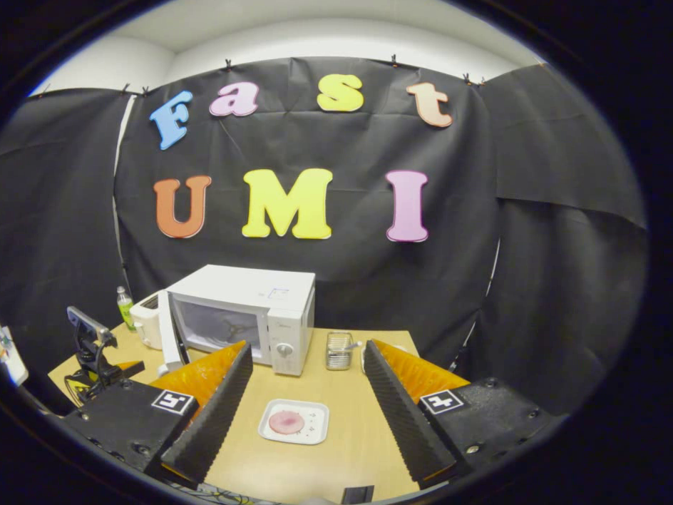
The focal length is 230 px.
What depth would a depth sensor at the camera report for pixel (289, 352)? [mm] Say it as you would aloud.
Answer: Five hundred ten millimetres.
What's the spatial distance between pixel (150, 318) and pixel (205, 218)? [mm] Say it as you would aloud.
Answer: Five hundred nineteen millimetres.
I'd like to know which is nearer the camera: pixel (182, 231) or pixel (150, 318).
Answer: Pixel (150, 318).
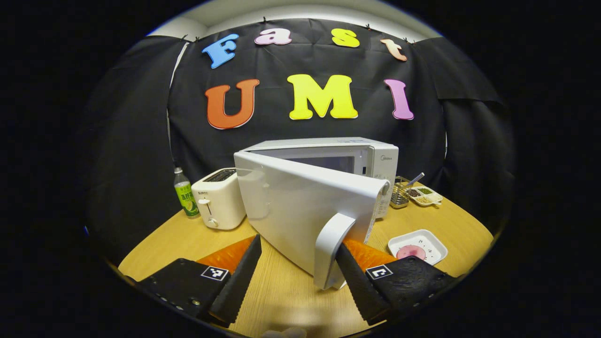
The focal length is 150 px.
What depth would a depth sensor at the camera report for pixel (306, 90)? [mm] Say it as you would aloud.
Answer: Six hundred forty-seven millimetres.
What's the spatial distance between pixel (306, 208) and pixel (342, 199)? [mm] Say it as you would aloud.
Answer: Fifty-four millimetres.
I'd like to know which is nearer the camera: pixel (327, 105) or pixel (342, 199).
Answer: Pixel (342, 199).
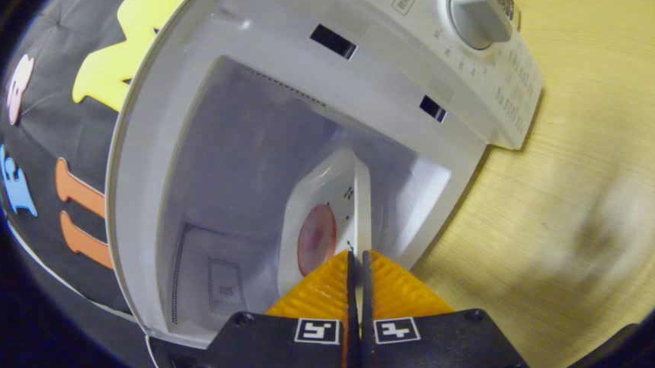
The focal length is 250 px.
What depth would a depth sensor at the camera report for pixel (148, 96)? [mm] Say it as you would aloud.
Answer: Eighty-four millimetres.
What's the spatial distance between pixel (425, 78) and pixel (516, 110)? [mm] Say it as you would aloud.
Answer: Eighty-four millimetres.
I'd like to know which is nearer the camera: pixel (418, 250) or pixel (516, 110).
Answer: Pixel (516, 110).
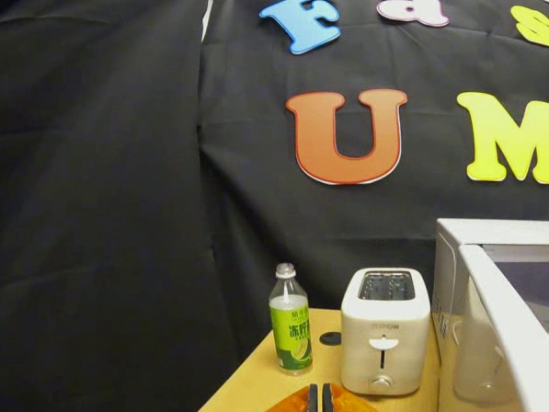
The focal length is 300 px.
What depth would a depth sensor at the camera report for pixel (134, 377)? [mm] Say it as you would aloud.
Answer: Five hundred forty-eight millimetres.
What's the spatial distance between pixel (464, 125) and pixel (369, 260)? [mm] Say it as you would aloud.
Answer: Four hundred seventy-eight millimetres.
